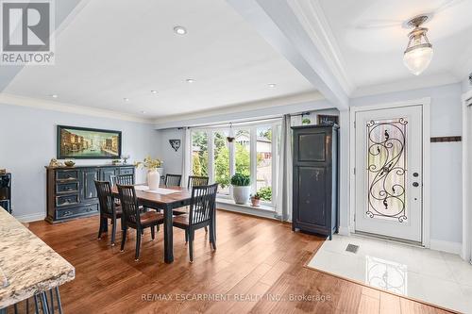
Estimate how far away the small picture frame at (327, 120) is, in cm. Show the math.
Edge pixels: (317, 119), (338, 119)
Physical span ≈ 37.9 cm
Apparent span = 338 − 317 = 21 px
Focal length ≈ 230 px
Distance from the camera = focal length × physical span / apparent span = 230 × 37.9 / 21 = 415.1 cm
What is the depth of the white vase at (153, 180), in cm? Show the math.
Edge pixels: (153, 168), (153, 190)
Physical span ≈ 36.2 cm
Apparent span = 190 − 168 = 22 px
Distance from the camera = focal length × physical span / apparent span = 230 × 36.2 / 22 = 378.5 cm
